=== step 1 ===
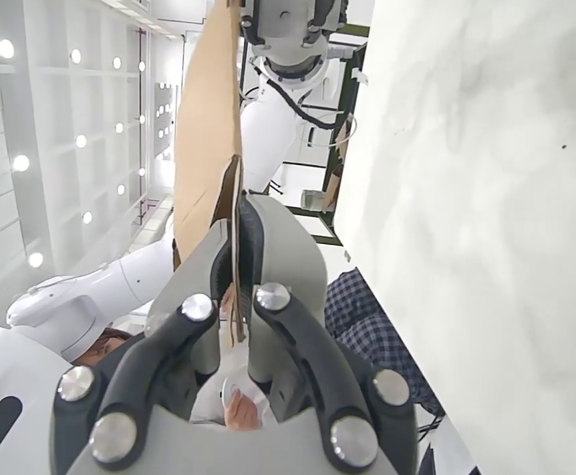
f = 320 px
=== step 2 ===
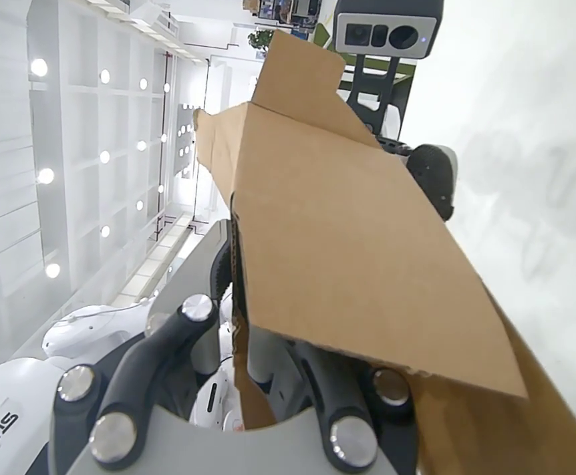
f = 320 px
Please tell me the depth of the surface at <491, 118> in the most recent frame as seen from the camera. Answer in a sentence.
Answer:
Relative to the camera, the surface at <491, 118> in the most recent frame sits at a depth of 38 centimetres.
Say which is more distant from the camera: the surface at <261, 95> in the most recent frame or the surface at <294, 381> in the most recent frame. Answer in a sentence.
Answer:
In terms of distance to the camera, between the surface at <261, 95> in the most recent frame and the surface at <294, 381> in the most recent frame the larger belongs to the surface at <261, 95> in the most recent frame.
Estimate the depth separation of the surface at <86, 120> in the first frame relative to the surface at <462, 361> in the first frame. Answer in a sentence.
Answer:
The distance from the camera to the surface at <86, 120> in the first frame minus the distance to the surface at <462, 361> in the first frame comes out to 423 centimetres.
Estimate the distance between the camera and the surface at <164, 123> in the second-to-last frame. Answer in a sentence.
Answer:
Looking through the camera, the surface at <164, 123> in the second-to-last frame is about 603 centimetres away.
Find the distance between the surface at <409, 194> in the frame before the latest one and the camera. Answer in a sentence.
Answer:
The surface at <409, 194> in the frame before the latest one appears at a camera distance of 43 centimetres.
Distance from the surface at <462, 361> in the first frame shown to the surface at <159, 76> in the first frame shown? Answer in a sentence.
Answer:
Between the surface at <159, 76> in the first frame shown and the surface at <462, 361> in the first frame shown, the distance is 682 centimetres.
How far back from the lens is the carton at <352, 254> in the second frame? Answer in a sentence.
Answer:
The image puts the carton at <352, 254> in the second frame at a depth of 9 centimetres.
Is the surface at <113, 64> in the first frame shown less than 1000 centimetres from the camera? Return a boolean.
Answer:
true
